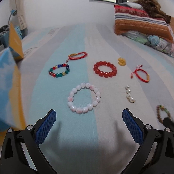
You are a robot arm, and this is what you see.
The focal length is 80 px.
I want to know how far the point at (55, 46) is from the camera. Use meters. 0.406
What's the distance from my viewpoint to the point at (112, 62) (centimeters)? 27.3
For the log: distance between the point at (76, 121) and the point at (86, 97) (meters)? 0.056
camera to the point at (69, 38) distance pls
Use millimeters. 500
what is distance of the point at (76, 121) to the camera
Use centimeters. 14.2
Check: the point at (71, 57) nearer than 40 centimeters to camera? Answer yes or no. yes
